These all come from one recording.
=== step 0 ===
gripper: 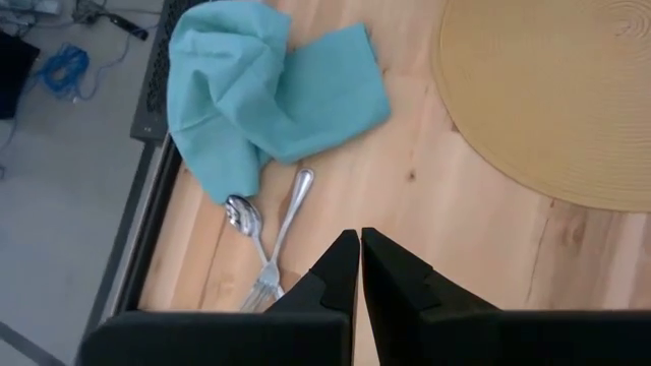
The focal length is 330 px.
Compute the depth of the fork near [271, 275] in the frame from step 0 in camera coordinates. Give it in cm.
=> around 40.2 cm
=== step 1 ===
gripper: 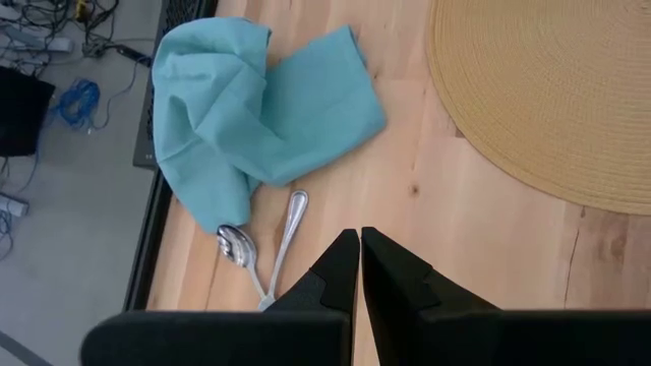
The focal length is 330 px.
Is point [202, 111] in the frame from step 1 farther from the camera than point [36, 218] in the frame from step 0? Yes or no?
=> no
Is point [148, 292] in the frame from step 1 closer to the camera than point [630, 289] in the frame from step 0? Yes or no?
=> no
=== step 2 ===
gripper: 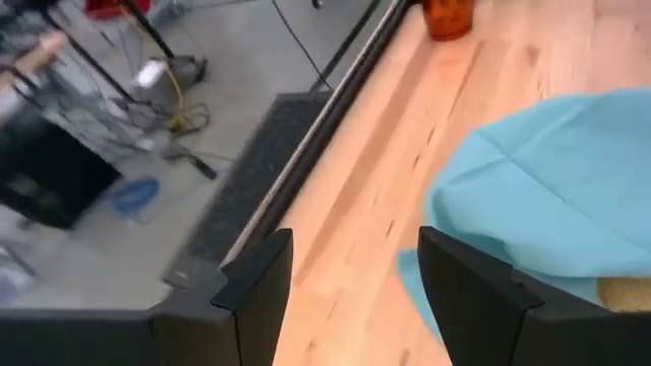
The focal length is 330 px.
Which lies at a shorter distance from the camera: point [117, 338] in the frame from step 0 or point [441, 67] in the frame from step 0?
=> point [117, 338] in the frame from step 0
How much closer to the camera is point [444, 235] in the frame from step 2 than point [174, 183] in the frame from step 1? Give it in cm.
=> 31.3 cm
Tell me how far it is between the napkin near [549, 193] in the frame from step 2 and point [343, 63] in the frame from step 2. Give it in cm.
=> around 196.1 cm
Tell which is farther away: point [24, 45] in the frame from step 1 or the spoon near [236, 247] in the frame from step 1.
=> point [24, 45] in the frame from step 1
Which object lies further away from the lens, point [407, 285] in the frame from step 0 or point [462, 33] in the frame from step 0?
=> point [462, 33] in the frame from step 0
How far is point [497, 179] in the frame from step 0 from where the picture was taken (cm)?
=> around 34.7 cm
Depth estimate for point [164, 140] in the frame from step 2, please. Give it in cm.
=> around 222.3 cm
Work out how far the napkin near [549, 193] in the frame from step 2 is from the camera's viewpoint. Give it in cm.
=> around 25.7 cm
